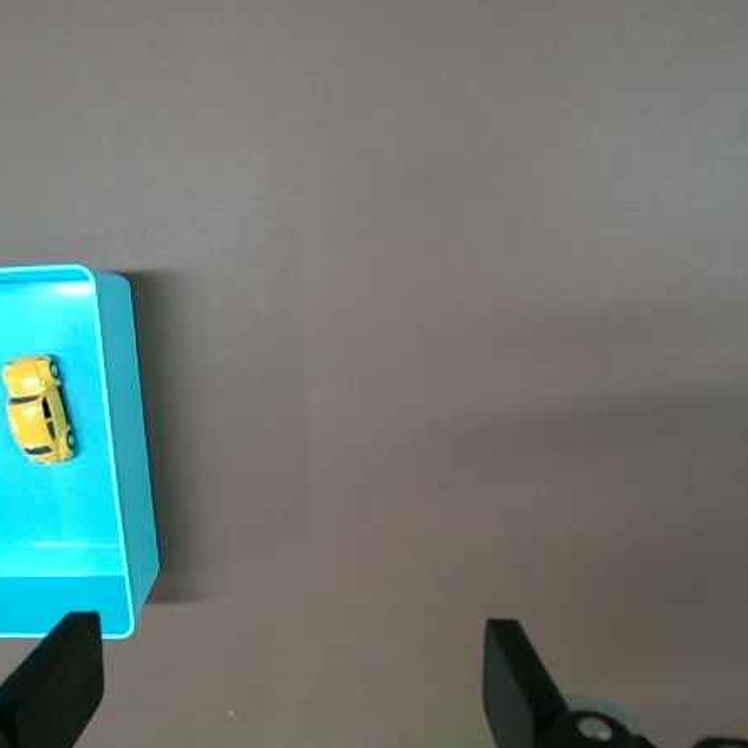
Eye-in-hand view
Operator: How long is the yellow beetle car, measured along its longest visible side (metres)? No need to be exact.
Robot: 0.10 meters
Operator: Report the depth value at the yellow beetle car. Use metres. No need to be exact.
Robot: 0.60 meters
